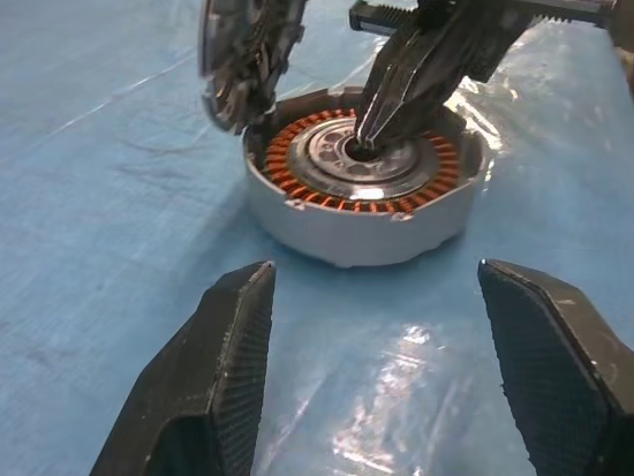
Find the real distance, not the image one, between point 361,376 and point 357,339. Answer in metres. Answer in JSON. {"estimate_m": 0.013}
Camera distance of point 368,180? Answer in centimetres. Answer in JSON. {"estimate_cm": 16.5}
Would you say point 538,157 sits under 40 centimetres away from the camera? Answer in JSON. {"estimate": true}
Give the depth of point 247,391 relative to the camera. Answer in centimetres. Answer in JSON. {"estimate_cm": 7.7}
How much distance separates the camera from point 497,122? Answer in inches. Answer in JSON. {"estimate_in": 10.1}
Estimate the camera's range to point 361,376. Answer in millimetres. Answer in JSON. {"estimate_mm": 138}
